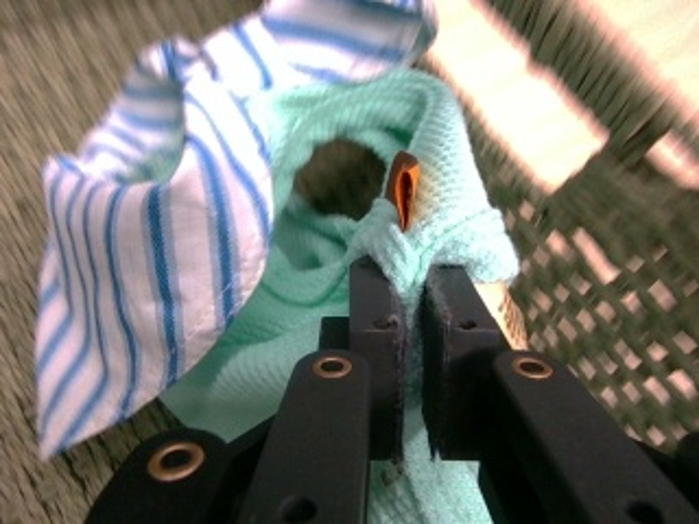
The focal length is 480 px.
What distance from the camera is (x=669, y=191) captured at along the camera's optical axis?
0.108 m

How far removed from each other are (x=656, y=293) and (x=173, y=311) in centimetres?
12.7

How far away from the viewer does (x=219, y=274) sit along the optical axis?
0.390 ft

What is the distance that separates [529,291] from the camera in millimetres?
170

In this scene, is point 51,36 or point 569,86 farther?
point 51,36

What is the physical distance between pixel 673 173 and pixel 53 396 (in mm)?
170

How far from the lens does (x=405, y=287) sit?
0.095m

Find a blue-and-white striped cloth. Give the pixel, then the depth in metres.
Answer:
(147, 243), 0.117 metres

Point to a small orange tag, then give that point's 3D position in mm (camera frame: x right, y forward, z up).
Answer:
(400, 191), at (13, 117, 18)

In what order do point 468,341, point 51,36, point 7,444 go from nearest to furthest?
point 468,341 → point 7,444 → point 51,36

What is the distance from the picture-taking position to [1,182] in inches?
7.20

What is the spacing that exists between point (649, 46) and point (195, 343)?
338mm

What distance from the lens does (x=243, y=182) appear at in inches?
4.79

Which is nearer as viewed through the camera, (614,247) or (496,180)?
(614,247)

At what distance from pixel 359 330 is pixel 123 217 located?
0.072 meters

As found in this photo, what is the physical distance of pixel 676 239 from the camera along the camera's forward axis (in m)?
0.112

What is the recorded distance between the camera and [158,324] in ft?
0.395

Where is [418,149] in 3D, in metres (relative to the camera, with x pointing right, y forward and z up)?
(0.018, 0.126, 0.030)

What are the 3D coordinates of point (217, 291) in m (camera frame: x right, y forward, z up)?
(-0.033, 0.120, -0.007)
